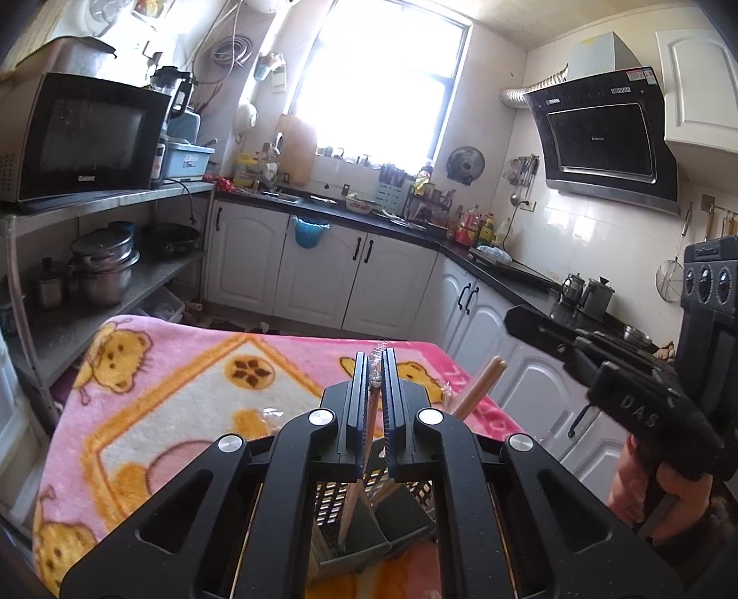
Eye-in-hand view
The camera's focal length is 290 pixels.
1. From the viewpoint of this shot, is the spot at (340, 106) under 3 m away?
Yes
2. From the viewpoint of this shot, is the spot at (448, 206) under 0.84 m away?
No
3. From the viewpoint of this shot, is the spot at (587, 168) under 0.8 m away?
No
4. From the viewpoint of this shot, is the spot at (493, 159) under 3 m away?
Yes
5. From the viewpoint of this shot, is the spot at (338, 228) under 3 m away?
Yes
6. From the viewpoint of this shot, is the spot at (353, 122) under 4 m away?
Yes
